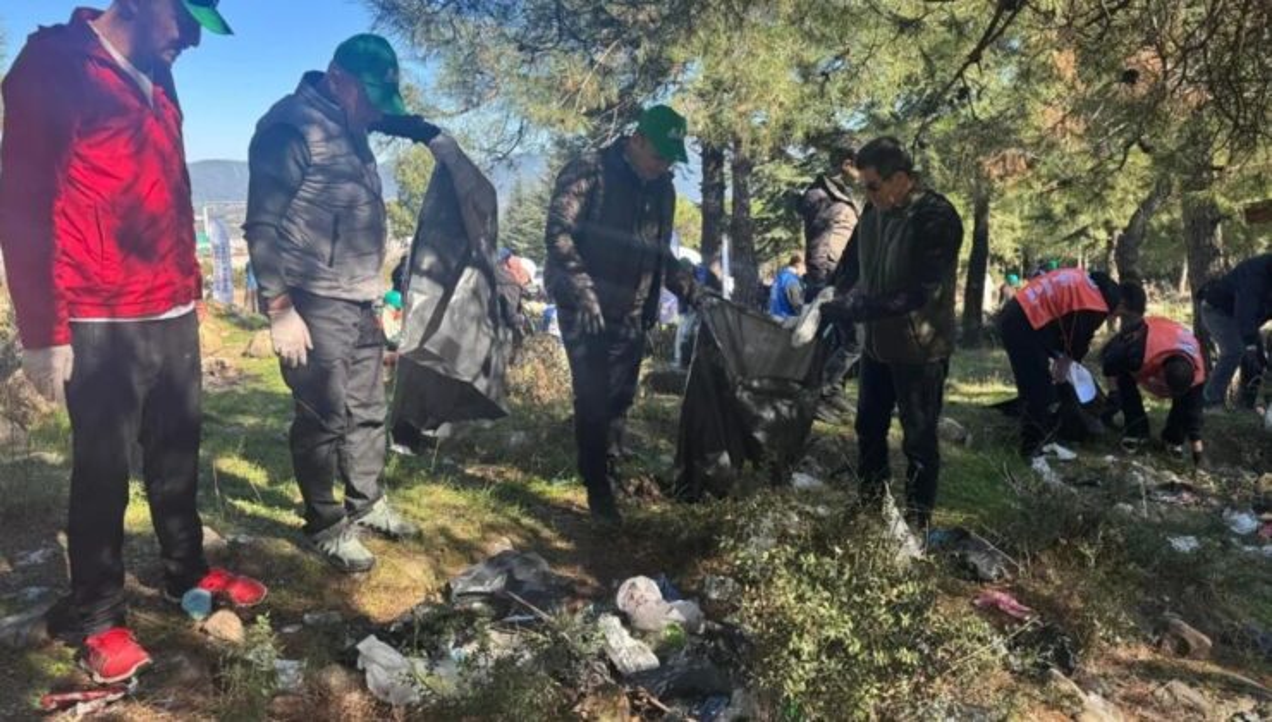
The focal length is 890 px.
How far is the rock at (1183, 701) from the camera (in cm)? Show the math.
Endpoints: (1154, 689), (1213, 710)
Physical span ≈ 17.6 cm
Span in the image = sqrt((1213 - 1154)^2 + (710 - 689)^2) = 63 px
Depth = focal length * physical span / span in the image = 890 * 17.6 / 63 = 248.6 cm
